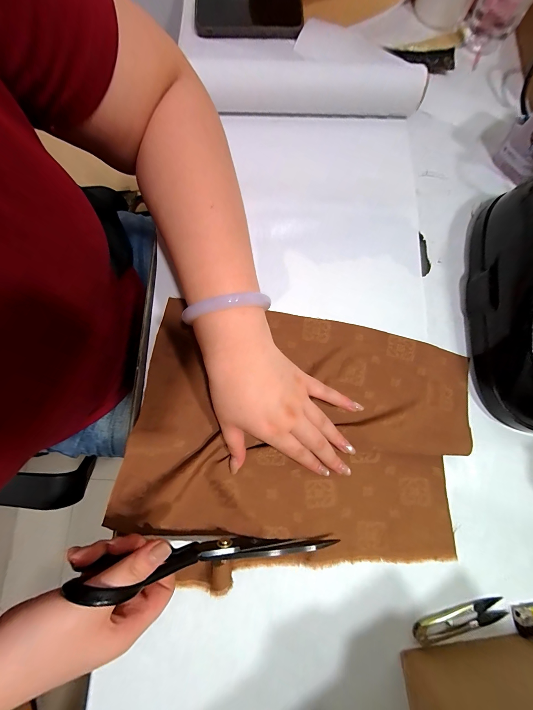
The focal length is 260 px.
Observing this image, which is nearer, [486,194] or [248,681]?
[248,681]

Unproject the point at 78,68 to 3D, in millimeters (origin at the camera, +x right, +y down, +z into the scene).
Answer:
(-125, -191, 172)

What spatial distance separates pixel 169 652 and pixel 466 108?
0.792m

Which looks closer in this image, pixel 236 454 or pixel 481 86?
pixel 236 454

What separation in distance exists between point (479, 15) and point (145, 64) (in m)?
0.499

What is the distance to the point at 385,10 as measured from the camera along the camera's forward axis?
0.449 metres

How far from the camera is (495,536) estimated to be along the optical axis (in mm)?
286

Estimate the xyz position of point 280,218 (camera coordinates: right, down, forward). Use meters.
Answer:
(0.020, -0.189, 0.356)

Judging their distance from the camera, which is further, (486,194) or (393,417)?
(486,194)

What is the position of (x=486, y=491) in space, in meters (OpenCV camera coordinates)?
(0.252, 0.156, 0.295)

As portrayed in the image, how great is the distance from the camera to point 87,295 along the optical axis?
21.2 centimetres

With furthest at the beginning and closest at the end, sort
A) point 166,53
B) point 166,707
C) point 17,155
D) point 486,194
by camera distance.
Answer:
point 486,194, point 166,707, point 166,53, point 17,155

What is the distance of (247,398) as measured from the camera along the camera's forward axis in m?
0.237

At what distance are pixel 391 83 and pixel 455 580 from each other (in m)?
0.632

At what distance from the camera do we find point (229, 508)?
0.921ft

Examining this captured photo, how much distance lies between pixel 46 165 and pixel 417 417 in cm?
39.8

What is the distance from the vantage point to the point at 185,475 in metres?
0.273

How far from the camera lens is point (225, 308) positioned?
0.727 ft

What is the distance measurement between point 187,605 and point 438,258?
51.5cm

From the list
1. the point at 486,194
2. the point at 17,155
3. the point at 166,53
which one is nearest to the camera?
the point at 17,155

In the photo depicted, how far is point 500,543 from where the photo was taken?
284 mm

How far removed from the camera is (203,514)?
0.922 feet

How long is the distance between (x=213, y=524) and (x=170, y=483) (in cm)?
6.5
